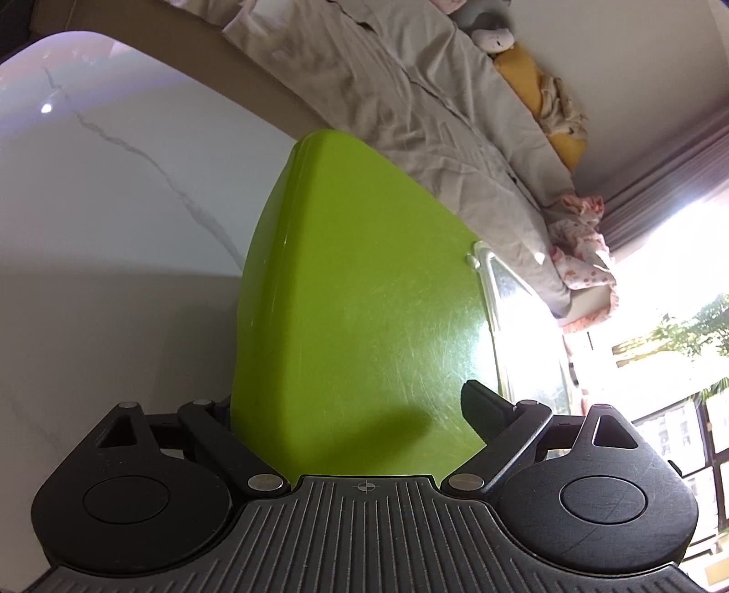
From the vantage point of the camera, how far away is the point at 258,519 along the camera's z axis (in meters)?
0.051

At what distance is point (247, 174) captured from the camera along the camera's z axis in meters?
0.345

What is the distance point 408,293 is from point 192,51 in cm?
81.2

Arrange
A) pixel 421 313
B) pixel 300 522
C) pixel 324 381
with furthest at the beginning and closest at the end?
pixel 421 313 > pixel 324 381 > pixel 300 522

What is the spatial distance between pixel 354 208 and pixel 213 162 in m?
0.242

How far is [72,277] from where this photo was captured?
17.7cm

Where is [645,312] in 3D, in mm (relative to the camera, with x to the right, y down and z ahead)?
(2166, 97, 1950)

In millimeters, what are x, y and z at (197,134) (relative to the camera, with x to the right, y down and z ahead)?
(-181, -180, 312)

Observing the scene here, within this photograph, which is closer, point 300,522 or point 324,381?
point 300,522

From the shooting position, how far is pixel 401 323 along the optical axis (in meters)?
0.151

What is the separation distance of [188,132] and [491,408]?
373mm

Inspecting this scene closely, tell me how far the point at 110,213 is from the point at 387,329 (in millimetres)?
241

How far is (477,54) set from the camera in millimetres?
1054

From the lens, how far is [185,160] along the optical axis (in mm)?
290

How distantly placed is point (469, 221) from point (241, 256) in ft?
2.785

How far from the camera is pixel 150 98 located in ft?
0.917

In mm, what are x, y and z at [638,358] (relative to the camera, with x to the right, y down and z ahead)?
(2247, 478, 2084)

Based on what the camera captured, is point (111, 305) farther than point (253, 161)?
No

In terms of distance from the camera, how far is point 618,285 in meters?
1.201

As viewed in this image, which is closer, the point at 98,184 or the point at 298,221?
the point at 298,221

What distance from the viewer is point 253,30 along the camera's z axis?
0.545m

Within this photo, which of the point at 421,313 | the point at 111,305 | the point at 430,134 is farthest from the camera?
the point at 430,134

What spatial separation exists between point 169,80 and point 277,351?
41.1 cm
